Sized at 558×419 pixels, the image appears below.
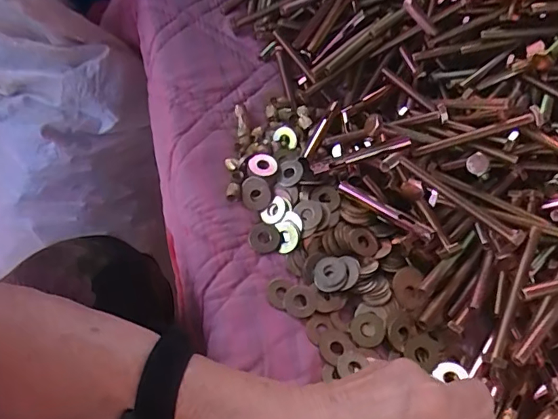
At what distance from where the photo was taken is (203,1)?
529mm

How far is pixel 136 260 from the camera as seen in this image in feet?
1.21

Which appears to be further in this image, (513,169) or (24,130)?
(24,130)

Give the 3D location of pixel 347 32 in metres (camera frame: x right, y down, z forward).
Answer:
(0.069, -0.180, 0.485)

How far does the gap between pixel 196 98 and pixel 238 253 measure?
166mm

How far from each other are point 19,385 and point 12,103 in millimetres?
510

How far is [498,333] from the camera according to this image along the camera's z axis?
34.5 centimetres

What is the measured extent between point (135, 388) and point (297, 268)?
0.541 feet

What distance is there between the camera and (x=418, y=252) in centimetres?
38.0

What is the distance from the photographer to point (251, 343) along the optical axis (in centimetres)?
33.9

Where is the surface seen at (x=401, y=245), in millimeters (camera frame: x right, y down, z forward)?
(96, 28, 380)

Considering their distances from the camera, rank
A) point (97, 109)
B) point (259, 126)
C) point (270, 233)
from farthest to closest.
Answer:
1. point (97, 109)
2. point (259, 126)
3. point (270, 233)

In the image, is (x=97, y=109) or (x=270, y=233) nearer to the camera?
(x=270, y=233)

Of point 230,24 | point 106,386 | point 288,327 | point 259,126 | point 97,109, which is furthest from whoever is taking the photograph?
point 97,109

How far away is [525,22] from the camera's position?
1.487 ft

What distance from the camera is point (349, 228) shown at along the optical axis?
0.39m

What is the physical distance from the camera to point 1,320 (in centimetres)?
25.3

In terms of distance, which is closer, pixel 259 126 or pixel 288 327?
pixel 288 327

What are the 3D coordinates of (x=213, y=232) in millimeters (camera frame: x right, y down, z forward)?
(-52, 18, 382)

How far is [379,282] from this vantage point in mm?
370

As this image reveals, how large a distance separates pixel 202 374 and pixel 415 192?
0.715ft

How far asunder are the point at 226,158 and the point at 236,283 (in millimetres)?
114

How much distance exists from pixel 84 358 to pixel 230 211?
0.17 m
